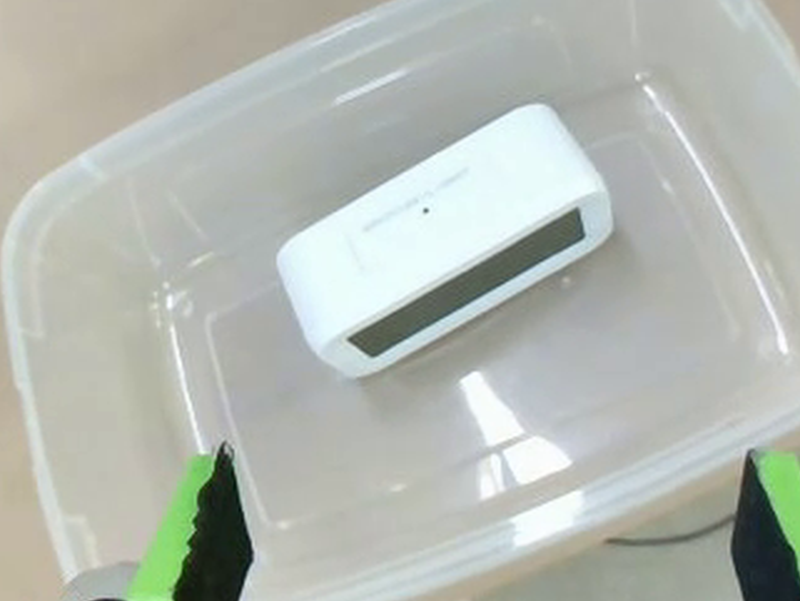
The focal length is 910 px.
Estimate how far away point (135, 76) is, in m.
0.51
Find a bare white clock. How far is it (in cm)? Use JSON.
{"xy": [439, 238], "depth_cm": 35.2}
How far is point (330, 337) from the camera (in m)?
0.35
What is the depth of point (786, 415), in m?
0.27
